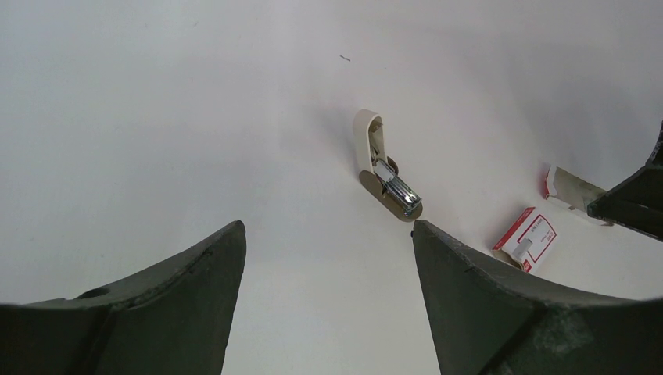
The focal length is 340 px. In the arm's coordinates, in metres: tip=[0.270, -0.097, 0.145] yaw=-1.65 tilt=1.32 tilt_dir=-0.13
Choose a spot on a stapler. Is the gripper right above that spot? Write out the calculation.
Stapler: at (385, 175)
Going straight down, the gripper lands at: (297, 281)
Gap right in the image ~ 0.071 m
Gap up in the image ~ 0.090 m
Image right, in the arm's axes = (cos(yaw), sin(yaw)) = (cos(-1.65), sin(-1.65)) = (-0.079, -0.997)
Image up, in the arm's axes = (-sin(yaw), cos(yaw)) = (0.997, -0.079)
Move = gap right * image right + gap up * image up = 0.071 * (-0.079, -0.997) + 0.090 * (0.997, -0.079) = (0.084, -0.078) m
Goal = tip + move = (0.270, -0.097) + (0.084, -0.078) = (0.354, -0.175) m
Length of the move = sqrt(0.084**2 + (-0.078)**2) = 0.115 m
Lined up (within 0.02 m)? 0.115 >= 0.02, so no
